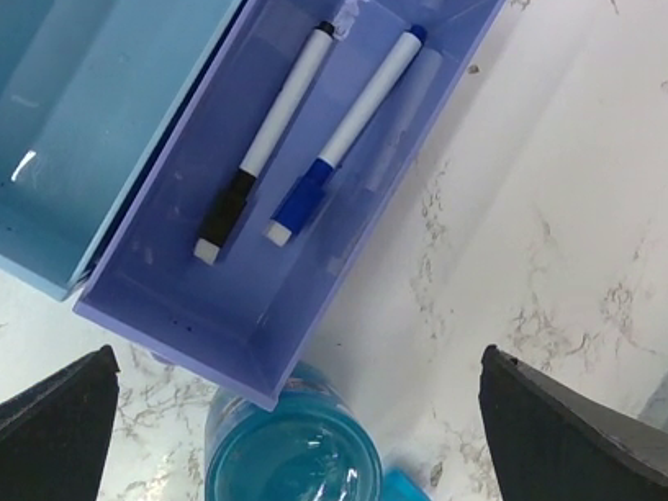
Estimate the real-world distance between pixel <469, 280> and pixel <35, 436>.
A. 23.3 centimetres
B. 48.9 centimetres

A

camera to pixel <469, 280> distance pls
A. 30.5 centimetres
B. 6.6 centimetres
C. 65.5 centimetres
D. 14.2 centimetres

A

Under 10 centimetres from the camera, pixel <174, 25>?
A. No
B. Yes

A

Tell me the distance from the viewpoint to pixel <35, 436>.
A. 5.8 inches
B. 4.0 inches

B

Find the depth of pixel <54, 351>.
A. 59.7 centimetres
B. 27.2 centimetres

B

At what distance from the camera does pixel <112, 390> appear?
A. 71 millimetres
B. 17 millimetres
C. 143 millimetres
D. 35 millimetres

C

